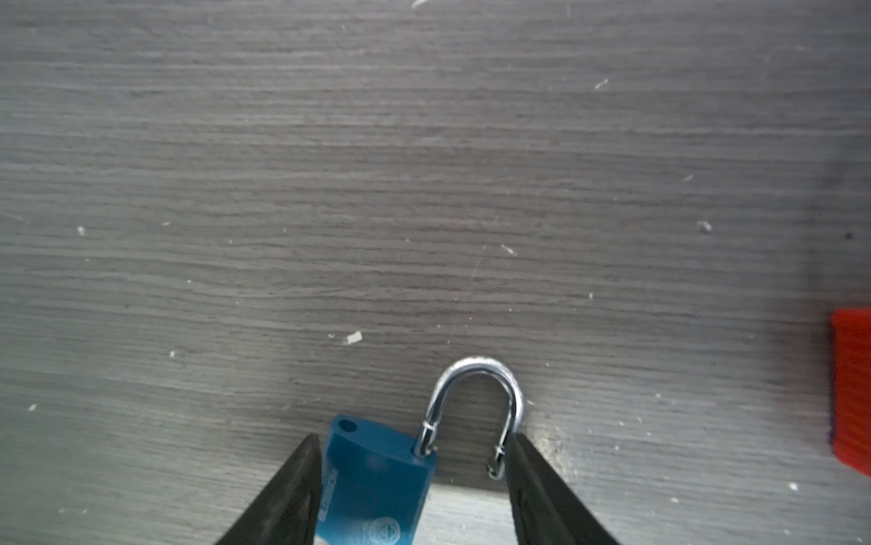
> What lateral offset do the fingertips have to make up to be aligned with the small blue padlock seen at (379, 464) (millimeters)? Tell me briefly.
Best guess: 10 mm to the left.
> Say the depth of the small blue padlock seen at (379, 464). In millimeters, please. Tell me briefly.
Maybe 95 mm.
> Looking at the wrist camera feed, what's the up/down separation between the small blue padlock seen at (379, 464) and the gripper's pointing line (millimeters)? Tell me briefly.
Should be 4 mm down.
